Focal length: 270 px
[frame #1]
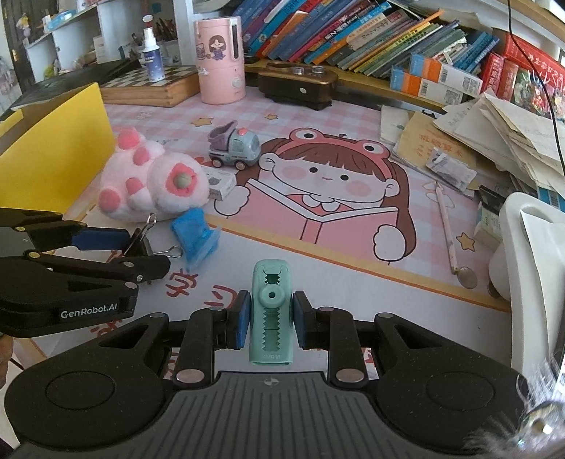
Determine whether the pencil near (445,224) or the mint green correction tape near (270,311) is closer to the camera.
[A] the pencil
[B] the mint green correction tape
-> [B]
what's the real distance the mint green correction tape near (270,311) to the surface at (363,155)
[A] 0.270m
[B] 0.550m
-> [A]
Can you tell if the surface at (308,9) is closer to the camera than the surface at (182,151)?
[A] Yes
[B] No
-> [B]
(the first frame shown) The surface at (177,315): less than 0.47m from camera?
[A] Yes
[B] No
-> [A]
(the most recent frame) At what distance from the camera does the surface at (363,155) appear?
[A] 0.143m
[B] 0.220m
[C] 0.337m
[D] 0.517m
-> [C]
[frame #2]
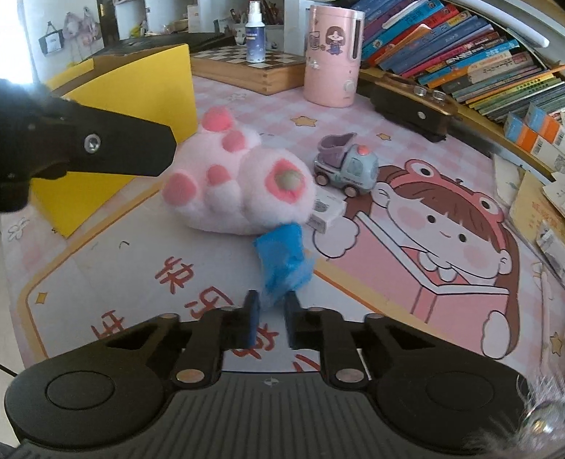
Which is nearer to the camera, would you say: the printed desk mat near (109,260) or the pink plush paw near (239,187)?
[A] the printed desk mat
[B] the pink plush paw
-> [B]
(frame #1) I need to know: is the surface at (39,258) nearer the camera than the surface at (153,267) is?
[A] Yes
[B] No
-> [A]
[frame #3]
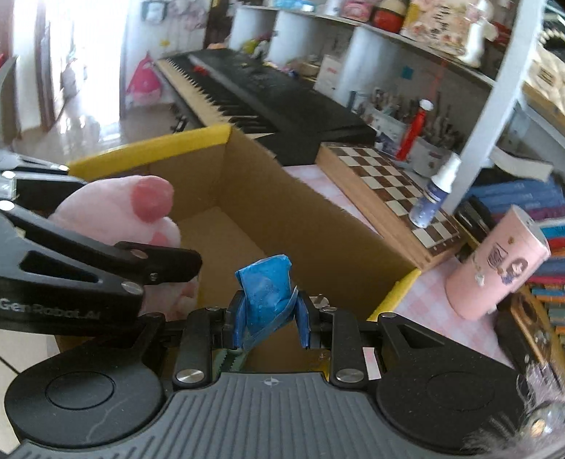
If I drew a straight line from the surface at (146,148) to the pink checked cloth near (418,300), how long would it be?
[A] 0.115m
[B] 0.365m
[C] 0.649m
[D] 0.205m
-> [B]
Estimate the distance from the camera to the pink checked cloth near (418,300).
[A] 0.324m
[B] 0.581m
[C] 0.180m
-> [A]
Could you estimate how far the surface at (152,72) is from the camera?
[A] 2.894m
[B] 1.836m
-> [B]
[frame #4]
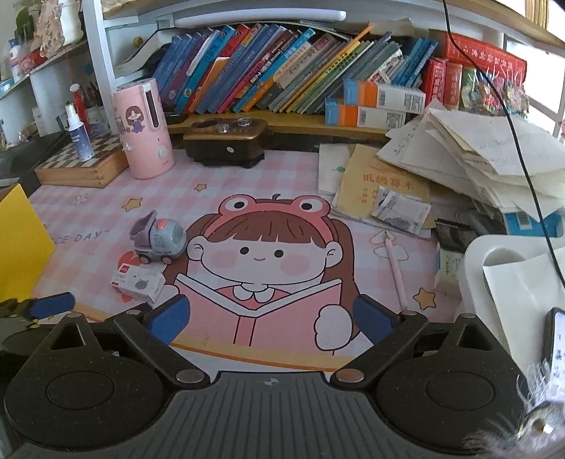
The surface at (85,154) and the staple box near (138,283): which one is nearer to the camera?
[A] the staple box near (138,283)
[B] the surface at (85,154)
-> [A]
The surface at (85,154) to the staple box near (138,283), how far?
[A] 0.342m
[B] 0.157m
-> [A]
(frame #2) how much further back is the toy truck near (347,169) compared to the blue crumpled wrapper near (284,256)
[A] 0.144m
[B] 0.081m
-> [B]
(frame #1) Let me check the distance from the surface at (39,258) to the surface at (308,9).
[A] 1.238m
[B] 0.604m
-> [B]
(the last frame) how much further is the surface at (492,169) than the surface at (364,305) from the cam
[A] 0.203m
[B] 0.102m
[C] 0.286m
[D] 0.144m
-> [B]
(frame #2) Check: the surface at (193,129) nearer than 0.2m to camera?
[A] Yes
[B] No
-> [B]
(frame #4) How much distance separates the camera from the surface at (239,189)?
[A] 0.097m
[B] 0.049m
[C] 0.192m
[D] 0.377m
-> [D]
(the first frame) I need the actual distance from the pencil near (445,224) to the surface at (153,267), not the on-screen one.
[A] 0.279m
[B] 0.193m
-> [A]
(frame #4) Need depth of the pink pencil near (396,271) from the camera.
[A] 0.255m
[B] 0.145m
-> [A]
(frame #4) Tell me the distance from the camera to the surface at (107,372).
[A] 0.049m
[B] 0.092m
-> [A]
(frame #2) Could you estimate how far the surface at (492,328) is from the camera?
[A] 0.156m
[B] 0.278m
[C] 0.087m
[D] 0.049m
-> [A]
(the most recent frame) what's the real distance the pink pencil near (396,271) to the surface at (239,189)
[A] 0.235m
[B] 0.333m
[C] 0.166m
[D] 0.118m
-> [A]
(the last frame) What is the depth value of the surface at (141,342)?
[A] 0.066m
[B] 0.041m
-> [A]
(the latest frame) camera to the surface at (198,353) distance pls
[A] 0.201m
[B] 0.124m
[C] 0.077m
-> [A]
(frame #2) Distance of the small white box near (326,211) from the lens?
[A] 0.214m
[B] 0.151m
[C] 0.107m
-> [A]
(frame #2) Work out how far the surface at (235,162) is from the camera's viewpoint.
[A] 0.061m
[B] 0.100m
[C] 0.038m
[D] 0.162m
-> [D]
